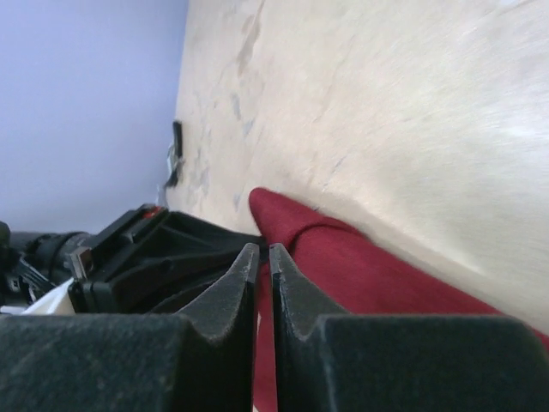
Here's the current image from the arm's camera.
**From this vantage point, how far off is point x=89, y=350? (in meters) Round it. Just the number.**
0.03

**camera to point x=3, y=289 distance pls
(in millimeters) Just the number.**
244

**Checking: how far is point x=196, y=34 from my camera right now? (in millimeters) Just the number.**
516

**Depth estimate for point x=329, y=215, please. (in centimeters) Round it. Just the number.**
22

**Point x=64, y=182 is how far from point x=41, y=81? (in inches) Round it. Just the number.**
7

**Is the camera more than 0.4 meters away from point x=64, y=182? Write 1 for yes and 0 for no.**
1

